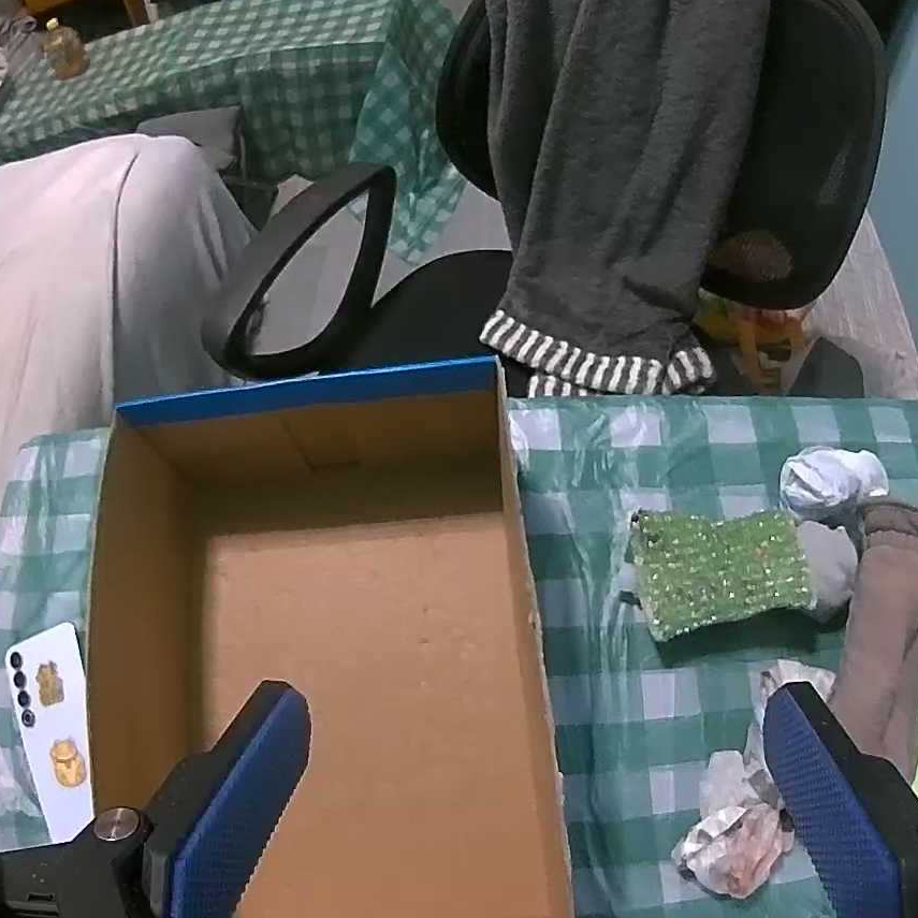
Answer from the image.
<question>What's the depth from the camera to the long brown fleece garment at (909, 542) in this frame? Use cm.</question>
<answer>Roughly 35.6 cm.</answer>
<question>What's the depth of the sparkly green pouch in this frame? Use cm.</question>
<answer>Roughly 38.4 cm.</answer>
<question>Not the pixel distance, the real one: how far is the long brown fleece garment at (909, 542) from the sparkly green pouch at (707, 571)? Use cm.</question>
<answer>Best guess: 13.0 cm.</answer>
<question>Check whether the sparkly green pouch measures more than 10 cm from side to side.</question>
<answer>No.</answer>
